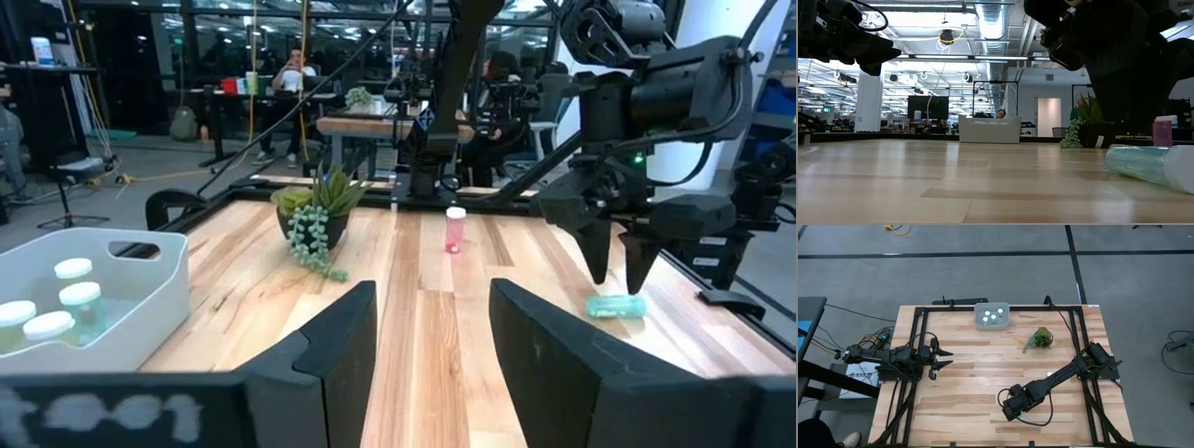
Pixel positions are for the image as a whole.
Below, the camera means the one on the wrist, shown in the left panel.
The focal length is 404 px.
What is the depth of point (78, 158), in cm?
323.6
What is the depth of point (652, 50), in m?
0.36
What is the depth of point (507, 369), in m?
0.09
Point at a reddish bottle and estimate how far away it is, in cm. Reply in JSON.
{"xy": [455, 231], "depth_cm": 58.4}
